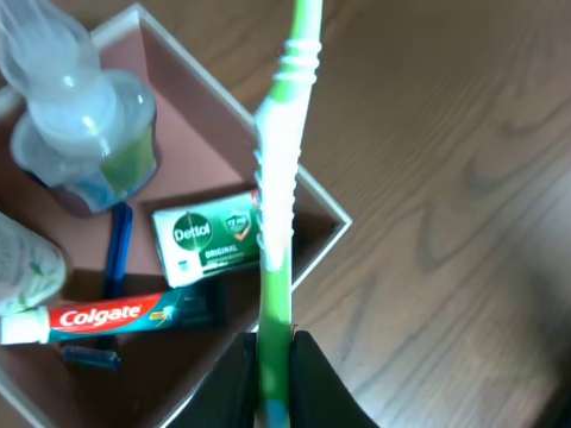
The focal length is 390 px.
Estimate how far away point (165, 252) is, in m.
0.270
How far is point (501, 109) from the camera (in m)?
0.393
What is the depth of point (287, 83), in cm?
8.0
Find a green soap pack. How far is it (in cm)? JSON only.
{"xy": [206, 232], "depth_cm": 27.7}
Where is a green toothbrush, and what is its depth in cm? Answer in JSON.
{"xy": [282, 111], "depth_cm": 7.9}
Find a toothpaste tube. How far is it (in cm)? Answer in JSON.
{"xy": [187, 307], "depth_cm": 27.3}
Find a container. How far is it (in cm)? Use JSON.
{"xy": [63, 396], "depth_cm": 22.4}
